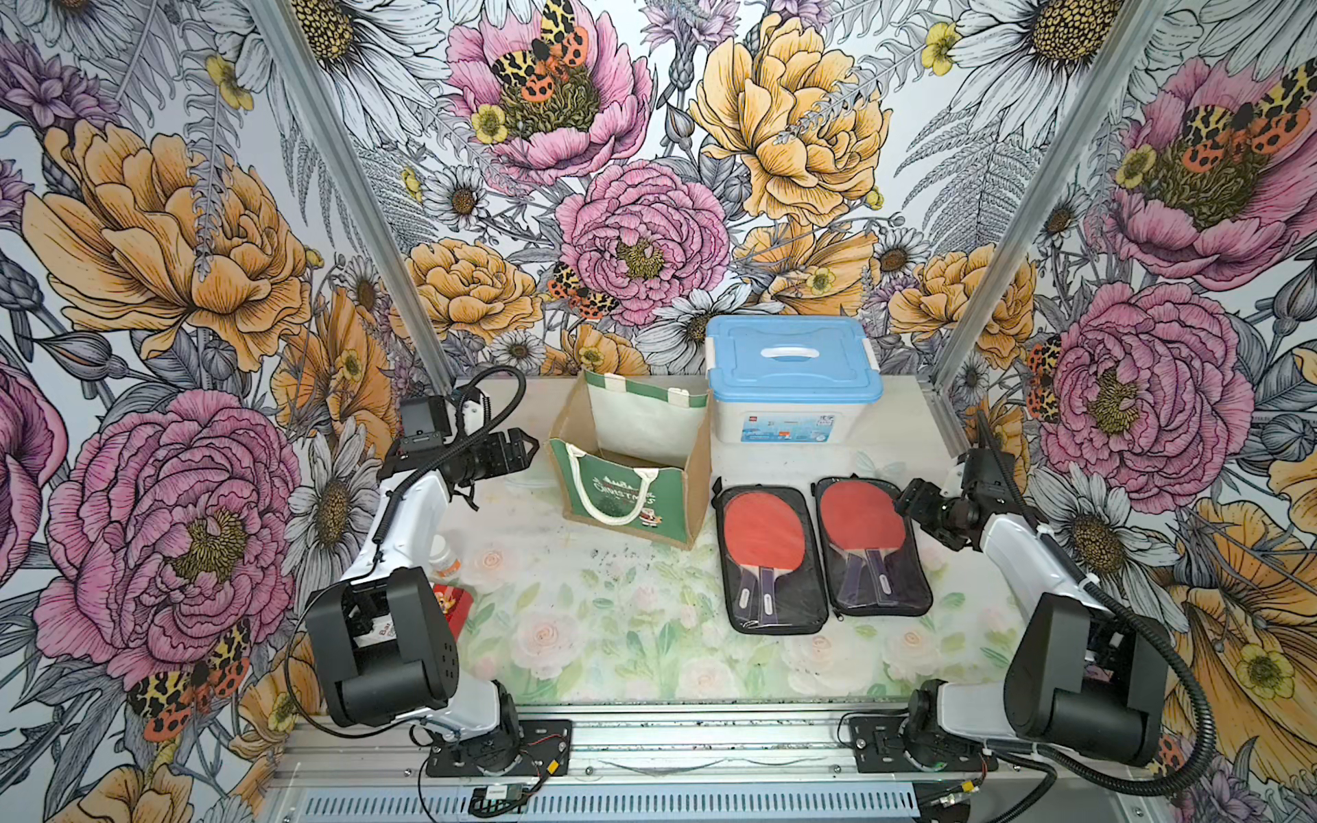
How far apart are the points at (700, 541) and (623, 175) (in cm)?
67.4
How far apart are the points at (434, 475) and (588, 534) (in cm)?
43.5
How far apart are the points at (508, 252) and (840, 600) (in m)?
0.900
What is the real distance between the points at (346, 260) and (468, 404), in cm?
38.3
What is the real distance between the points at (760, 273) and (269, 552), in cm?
95.5
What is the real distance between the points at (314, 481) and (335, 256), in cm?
37.6
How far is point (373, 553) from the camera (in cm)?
48.9
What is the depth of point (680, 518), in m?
0.882
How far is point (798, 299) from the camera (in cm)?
112.4
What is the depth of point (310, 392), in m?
0.815
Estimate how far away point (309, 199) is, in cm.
80.6
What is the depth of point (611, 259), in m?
1.051
